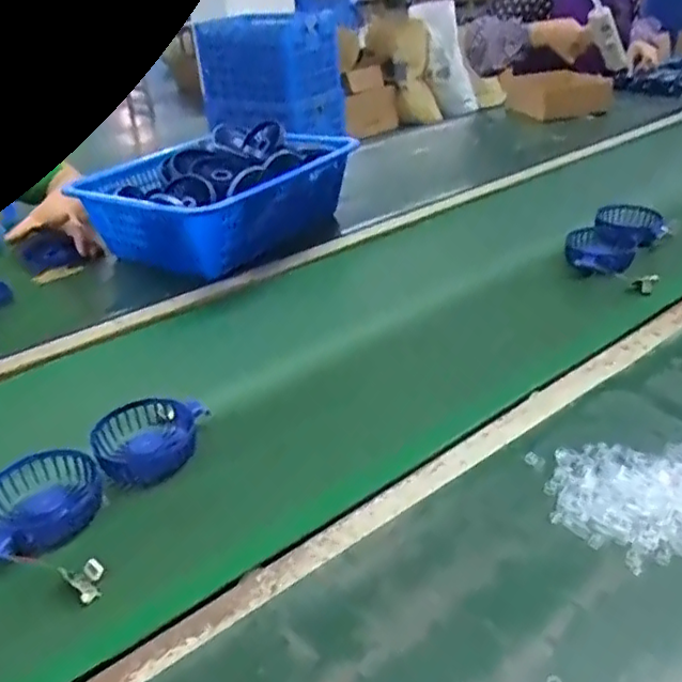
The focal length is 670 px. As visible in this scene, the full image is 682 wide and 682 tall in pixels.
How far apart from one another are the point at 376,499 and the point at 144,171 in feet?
2.022

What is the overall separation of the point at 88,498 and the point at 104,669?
0.515 feet

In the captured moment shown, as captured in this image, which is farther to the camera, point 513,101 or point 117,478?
point 513,101

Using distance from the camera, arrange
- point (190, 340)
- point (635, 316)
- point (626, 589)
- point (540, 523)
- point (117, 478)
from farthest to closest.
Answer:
point (190, 340) → point (635, 316) → point (117, 478) → point (540, 523) → point (626, 589)

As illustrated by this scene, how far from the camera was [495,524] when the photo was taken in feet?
1.630

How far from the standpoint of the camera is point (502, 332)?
0.906 metres

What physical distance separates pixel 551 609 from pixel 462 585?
58mm

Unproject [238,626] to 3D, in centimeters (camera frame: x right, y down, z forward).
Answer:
(-6.6, 18.4, 43.0)

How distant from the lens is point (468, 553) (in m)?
0.472

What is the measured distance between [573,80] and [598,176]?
0.319m

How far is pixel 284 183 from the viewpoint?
89.6cm

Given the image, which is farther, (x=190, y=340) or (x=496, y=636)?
(x=190, y=340)

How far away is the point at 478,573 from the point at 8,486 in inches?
14.50

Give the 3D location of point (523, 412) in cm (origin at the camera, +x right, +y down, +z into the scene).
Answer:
(16.4, 6.4, 60.0)

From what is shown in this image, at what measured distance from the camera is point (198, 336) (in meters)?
1.151

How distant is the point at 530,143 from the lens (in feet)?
4.267

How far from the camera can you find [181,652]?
0.420 meters

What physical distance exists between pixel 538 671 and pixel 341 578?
134 mm

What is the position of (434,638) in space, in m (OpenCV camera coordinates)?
(0.058, 0.184, 0.413)

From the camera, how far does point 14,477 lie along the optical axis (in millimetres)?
538

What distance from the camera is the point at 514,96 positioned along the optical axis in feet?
5.474

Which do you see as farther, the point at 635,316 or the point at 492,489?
the point at 635,316

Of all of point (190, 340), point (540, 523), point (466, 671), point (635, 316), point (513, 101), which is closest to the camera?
point (466, 671)
